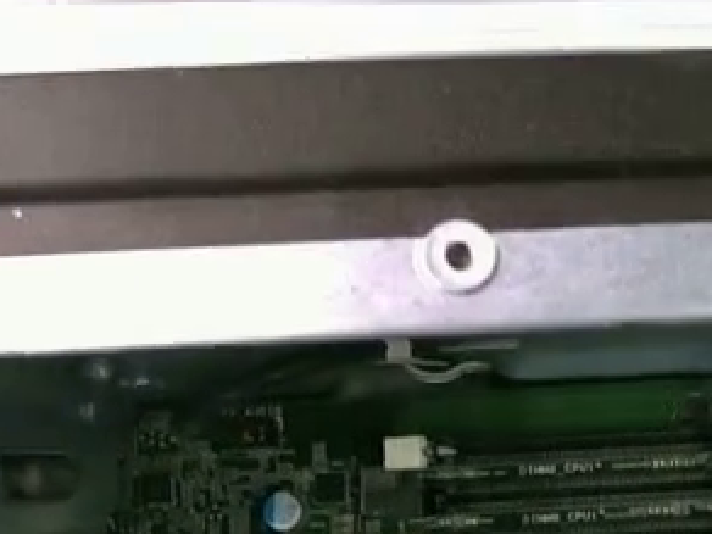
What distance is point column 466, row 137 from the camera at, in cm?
Estimated at 6.5 cm.
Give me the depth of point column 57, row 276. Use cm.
Roughly 6.5 cm from the viewpoint.
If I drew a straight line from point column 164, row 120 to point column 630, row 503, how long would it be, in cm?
Just about 16.5 cm.
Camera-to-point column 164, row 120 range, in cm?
Roughly 6.7 cm from the viewpoint.
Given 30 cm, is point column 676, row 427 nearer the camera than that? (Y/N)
Y.
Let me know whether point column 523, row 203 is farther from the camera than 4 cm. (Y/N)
Y.
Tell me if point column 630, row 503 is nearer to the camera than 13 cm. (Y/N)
N.
